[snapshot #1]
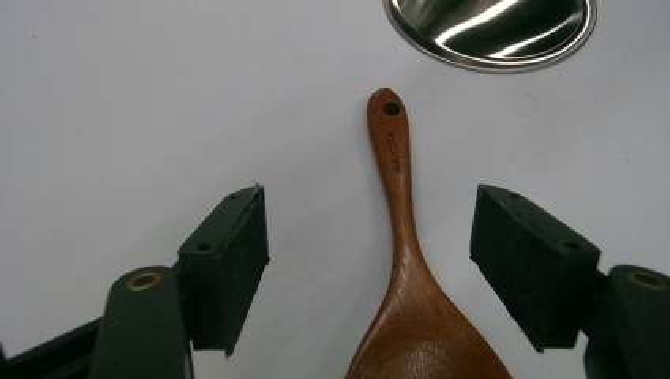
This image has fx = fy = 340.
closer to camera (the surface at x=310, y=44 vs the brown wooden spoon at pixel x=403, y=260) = the brown wooden spoon at pixel x=403, y=260
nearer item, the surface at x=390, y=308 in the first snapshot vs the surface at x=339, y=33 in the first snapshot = the surface at x=390, y=308 in the first snapshot
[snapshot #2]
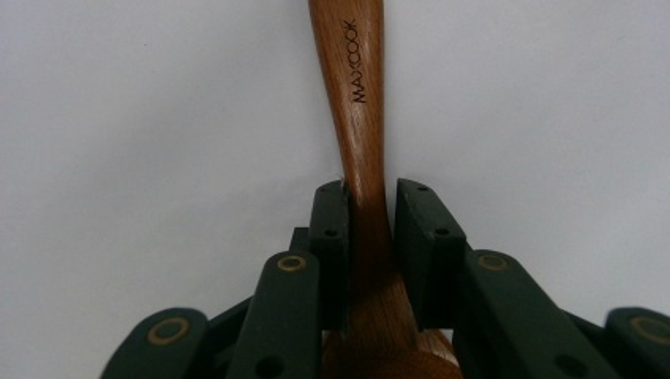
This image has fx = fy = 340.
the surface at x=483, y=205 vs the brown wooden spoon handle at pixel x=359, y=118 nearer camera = the brown wooden spoon handle at pixel x=359, y=118
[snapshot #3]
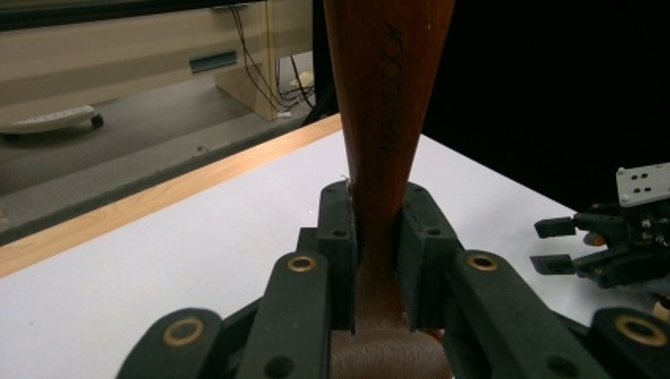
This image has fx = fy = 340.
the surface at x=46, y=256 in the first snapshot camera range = 7 inches
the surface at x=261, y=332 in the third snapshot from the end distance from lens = 6 inches
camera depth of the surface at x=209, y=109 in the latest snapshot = 74 inches
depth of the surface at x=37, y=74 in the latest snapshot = 43 inches
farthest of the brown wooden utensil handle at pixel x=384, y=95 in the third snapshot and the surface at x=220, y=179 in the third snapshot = the surface at x=220, y=179 in the third snapshot
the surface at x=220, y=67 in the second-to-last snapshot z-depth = 5 inches
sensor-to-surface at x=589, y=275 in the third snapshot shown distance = 13 inches
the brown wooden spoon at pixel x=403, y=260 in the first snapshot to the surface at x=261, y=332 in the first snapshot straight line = 3 inches
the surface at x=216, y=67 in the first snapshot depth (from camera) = 9 inches
